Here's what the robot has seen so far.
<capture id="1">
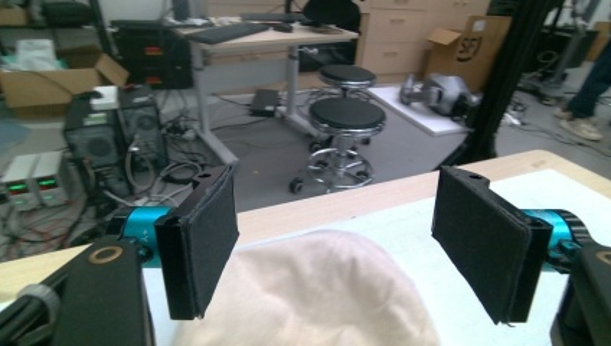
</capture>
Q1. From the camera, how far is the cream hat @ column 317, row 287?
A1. 27.0 centimetres

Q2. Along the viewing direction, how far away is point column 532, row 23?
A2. 109.9 centimetres

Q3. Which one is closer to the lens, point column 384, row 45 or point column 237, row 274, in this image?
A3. point column 237, row 274

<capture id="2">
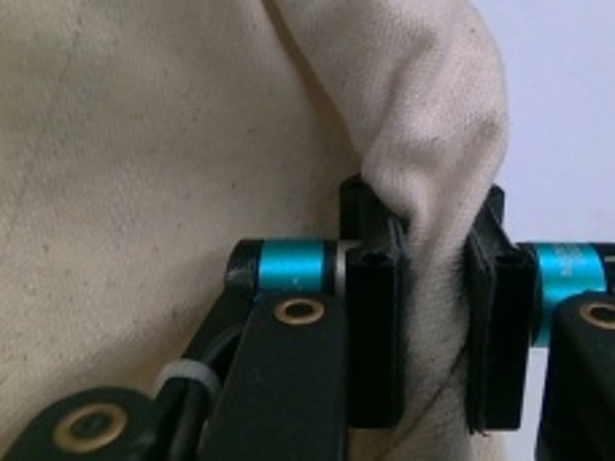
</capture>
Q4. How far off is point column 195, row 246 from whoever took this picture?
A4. 13.9 centimetres

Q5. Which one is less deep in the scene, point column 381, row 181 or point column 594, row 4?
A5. point column 381, row 181

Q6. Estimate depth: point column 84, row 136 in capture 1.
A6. 119.1 centimetres

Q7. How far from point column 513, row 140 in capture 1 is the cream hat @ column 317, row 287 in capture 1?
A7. 247.7 centimetres

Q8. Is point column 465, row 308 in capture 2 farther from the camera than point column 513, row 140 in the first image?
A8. no

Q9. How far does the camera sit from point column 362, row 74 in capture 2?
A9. 9.9 centimetres

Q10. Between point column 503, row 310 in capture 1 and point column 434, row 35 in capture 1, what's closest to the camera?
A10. point column 503, row 310 in capture 1

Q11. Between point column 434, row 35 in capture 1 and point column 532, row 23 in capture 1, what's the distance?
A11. 191.1 centimetres

